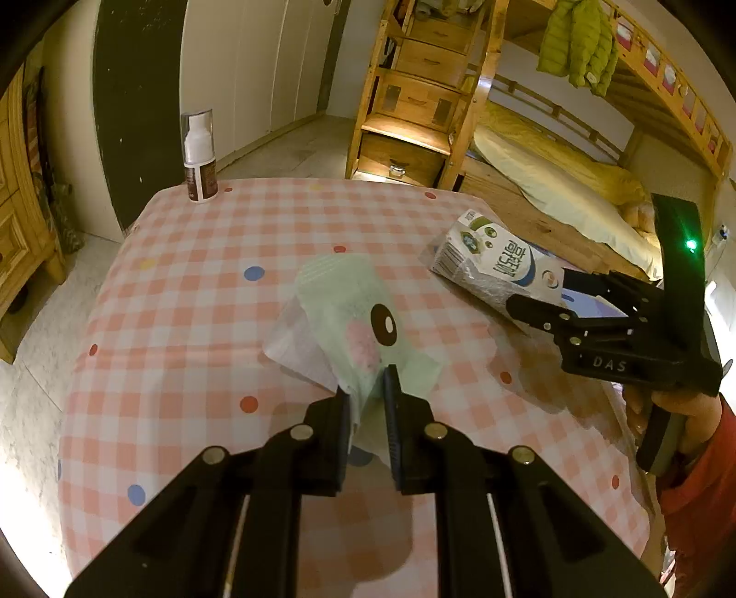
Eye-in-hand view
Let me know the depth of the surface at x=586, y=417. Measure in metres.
Approximately 0.162 m.
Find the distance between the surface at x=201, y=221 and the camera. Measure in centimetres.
Around 21.8 cm.
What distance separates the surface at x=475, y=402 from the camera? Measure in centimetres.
15.8 cm from the camera.
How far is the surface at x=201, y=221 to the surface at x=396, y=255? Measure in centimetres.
18.0 cm
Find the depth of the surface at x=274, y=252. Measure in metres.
It's 0.208 m away.
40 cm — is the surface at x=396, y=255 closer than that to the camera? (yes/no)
yes
